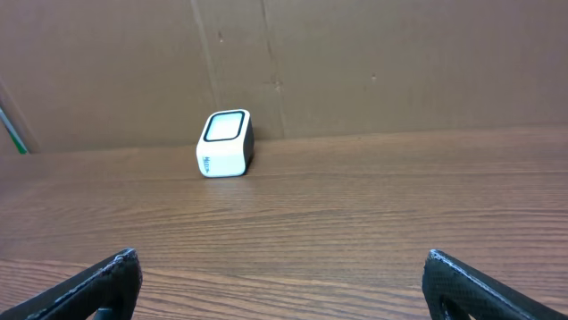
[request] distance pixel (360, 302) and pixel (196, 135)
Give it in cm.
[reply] 56.2 centimetres
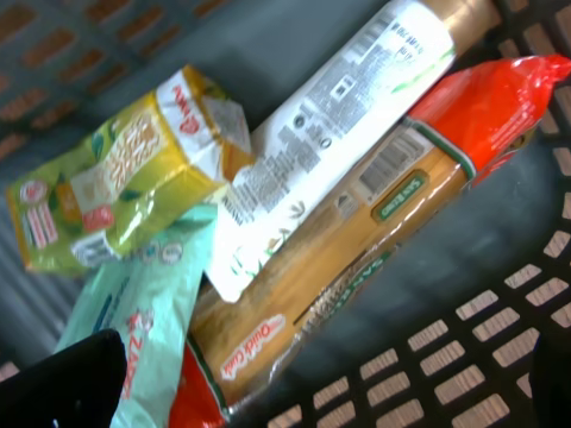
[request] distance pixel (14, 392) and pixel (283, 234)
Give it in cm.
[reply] 15.3 centimetres
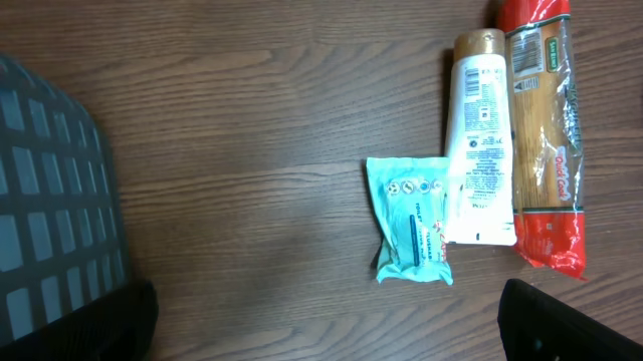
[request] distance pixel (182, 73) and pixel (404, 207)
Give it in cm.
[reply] 25.7 centimetres
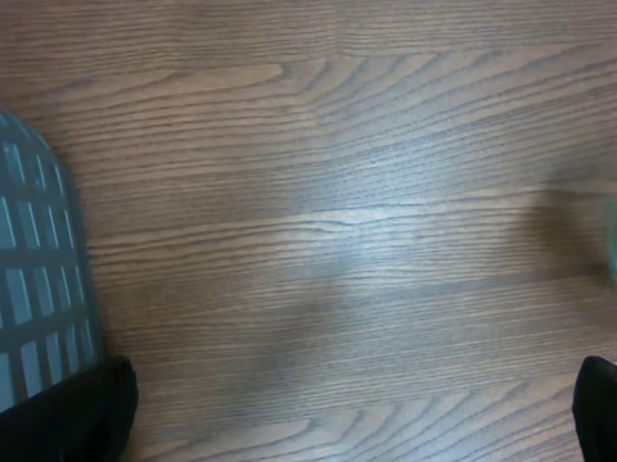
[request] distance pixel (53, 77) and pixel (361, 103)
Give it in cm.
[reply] 23.7 centimetres
